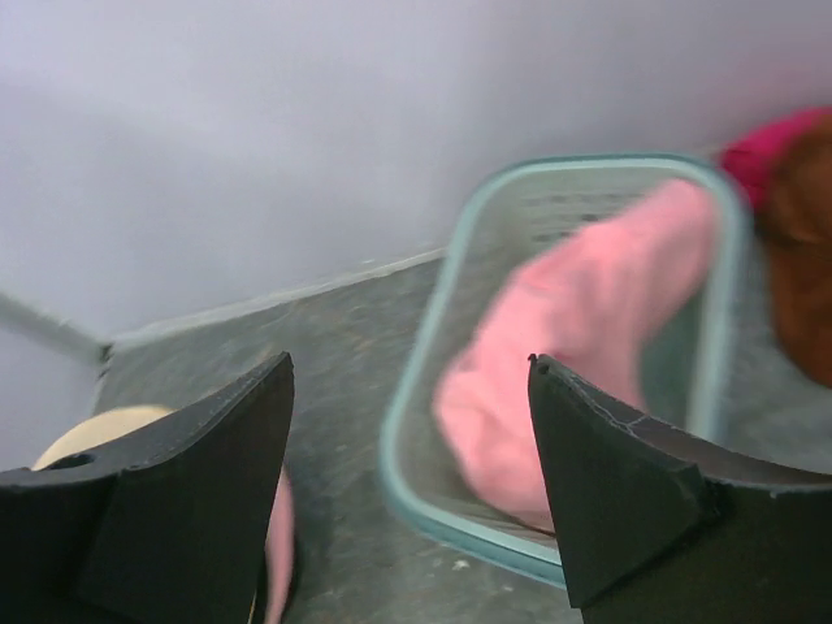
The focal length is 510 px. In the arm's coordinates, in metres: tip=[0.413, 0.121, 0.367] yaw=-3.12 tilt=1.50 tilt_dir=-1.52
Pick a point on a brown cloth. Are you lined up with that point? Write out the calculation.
Brown cloth: at (796, 220)
Going straight down, the gripper lands at: (594, 555)
Error right in the image ≈ 0.224 m
Error up in the image ≈ 0.237 m
Image right, in the arm's axes = (cos(yaw), sin(yaw)) = (cos(-3.12), sin(-3.12)) = (-1.000, -0.022)
Image up, in the arm's axes = (-sin(yaw), cos(yaw)) = (0.022, -1.000)
Move = error right * image right + error up * image up = 0.224 * (-1.000, -0.022) + 0.237 * (0.022, -1.000) = (-0.219, -0.242) m
Target = tip + move = (0.413, 0.121) + (-0.219, -0.242) = (0.194, -0.121) m
Distance to move = sqrt((-0.219)^2 + (-0.242)^2) = 0.326 m
Lined up (within 0.02 m)? 0.326 >= 0.02, so no
